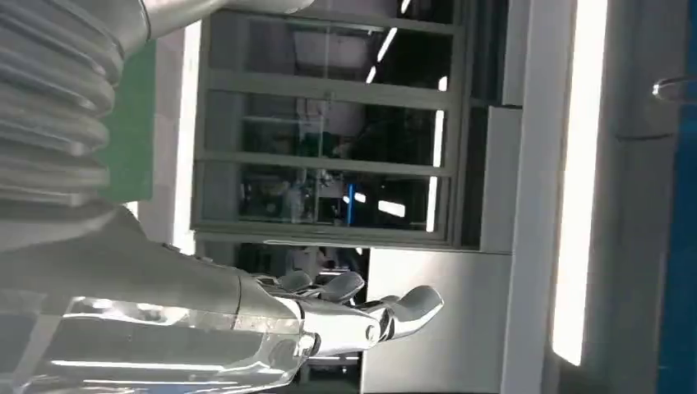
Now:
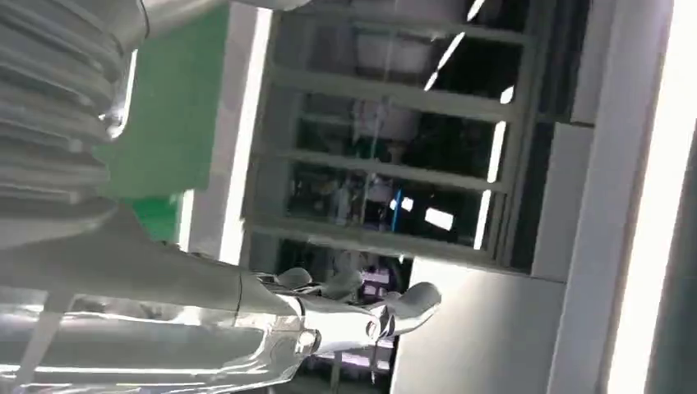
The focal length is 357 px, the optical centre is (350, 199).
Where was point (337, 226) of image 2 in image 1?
[292, 225]
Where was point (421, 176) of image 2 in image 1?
[370, 168]
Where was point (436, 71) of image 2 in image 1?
[375, 64]
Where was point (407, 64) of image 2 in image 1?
[345, 59]
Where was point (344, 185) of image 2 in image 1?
[295, 185]
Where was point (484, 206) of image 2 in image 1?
[432, 191]
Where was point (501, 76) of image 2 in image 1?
[436, 66]
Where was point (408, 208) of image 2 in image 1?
[362, 200]
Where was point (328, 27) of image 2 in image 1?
[262, 26]
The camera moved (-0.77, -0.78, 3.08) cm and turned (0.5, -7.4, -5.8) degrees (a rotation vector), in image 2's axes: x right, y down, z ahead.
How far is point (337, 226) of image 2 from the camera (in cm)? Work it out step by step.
Same point in image 1: (292, 225)
Lens distortion: small
Without the rotation = (292, 225) rotated by (-0.5, 7.4, 5.8) degrees = (336, 224)
Parallax in y = 224 - 226 = -2 px, too small to triangulate
Estimated depth ≈ 339.0 cm
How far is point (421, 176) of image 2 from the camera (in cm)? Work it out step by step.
Same point in image 1: (370, 168)
Lens distortion: small
Without the rotation = (370, 168) rotated by (-0.5, 7.4, 5.8) degrees = (420, 175)
Parallax in x = 420 - 421 = -1 px, too small to triangulate
Estimated depth ≈ 328.3 cm
